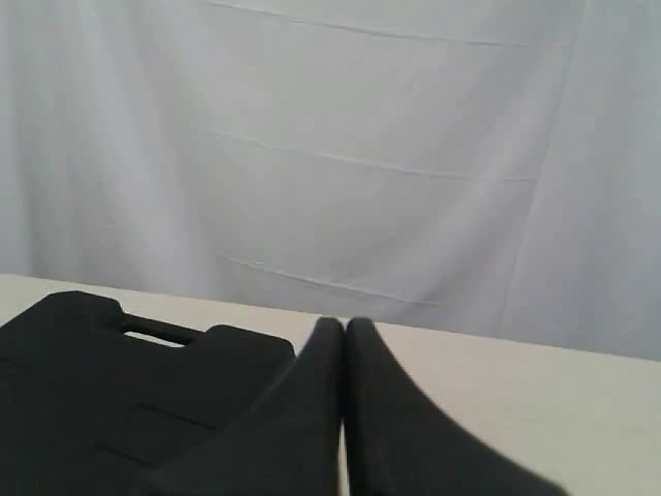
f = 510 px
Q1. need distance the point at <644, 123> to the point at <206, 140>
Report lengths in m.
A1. 0.824 m

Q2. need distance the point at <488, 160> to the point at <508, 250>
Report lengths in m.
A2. 0.193 m

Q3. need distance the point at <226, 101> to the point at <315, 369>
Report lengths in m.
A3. 1.021 m

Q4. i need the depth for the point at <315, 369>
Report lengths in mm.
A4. 90 mm

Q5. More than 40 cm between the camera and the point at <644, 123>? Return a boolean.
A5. True

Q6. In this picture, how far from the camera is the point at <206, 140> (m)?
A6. 1.066 m

